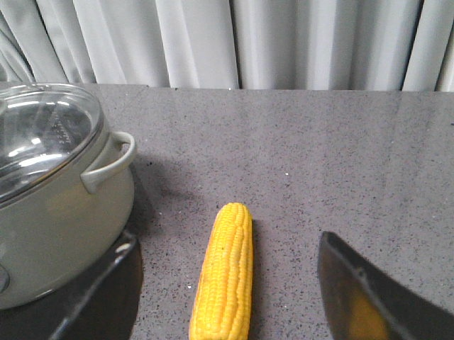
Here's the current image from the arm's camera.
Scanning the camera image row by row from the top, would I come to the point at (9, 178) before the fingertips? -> Yes.
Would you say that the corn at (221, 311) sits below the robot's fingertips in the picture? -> Yes.
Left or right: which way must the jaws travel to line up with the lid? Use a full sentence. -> The side of the gripper that the lid is on is the left.
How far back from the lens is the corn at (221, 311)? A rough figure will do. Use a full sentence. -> The corn at (221, 311) appears at a camera distance of 28 cm.
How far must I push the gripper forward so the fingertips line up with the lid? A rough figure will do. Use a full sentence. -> The along-axis distance from the fingertips to the lid works out to 35 cm.
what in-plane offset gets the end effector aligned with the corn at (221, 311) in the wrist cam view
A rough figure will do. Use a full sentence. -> In the wrist camera view, aligning the jaws with the corn at (221, 311) takes a move of 1 cm to the left and 14 cm down.
